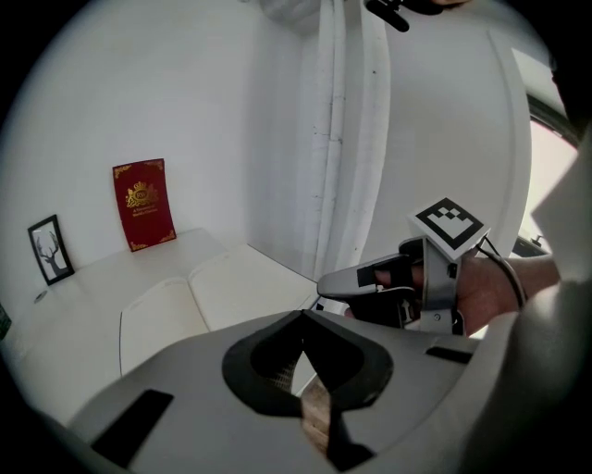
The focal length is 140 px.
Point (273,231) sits 78.0 cm from the camera.
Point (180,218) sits 41.8 cm from the camera.
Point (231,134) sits 44.9 cm from the camera.
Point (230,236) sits 59.7 cm from the camera.
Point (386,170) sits 49.9 cm from the camera.
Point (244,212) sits 61.3 cm from the camera.
